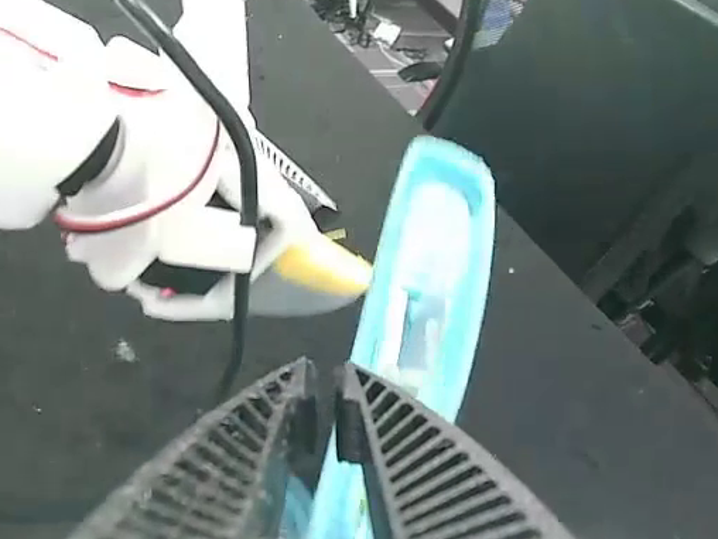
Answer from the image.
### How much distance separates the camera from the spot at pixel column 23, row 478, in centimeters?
30.5

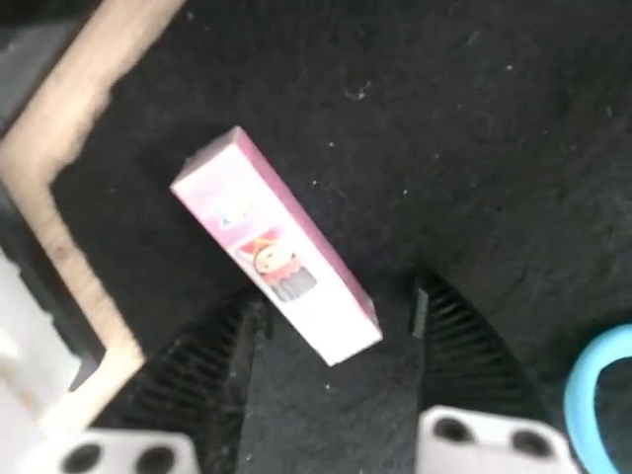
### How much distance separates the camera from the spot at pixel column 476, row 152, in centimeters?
11.2

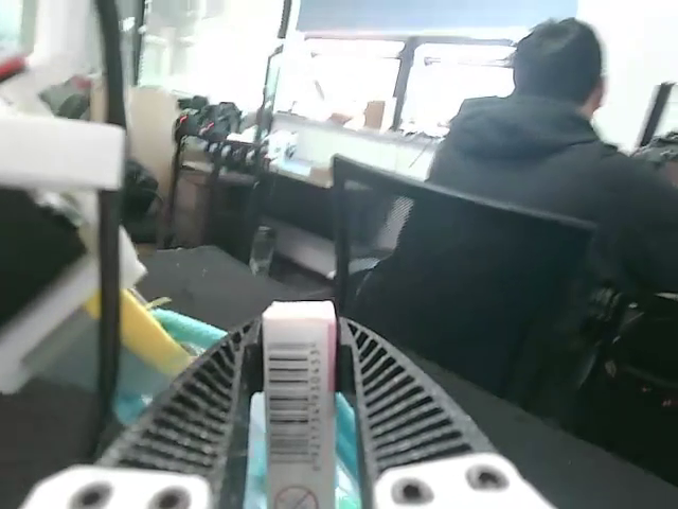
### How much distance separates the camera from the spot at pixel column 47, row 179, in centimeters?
7.5

